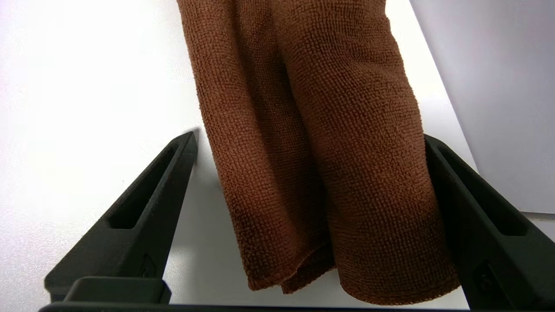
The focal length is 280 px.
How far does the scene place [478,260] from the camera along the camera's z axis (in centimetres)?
8.0

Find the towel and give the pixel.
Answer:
[312, 151]

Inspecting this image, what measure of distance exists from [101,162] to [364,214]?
12.2cm

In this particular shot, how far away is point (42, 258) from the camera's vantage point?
0.12 m

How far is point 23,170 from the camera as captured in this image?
0.12m

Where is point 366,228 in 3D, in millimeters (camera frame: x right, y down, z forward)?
(27, 21, 88)

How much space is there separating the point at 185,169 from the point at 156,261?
1.66 inches

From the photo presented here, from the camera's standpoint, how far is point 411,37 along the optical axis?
0.21 m

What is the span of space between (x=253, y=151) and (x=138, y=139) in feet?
0.27

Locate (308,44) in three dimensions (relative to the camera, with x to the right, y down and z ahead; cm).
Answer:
(0.9, -3.5, 8.6)

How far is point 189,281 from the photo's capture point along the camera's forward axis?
137mm

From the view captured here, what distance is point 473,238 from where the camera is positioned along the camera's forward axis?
0.272 feet

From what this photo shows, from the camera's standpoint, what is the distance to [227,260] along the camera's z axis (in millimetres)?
144

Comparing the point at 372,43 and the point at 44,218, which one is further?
the point at 44,218

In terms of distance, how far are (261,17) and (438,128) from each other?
0.16m

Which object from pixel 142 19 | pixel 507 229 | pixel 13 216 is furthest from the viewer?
pixel 142 19

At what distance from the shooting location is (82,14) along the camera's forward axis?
0.465 feet

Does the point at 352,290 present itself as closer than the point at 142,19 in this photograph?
Yes
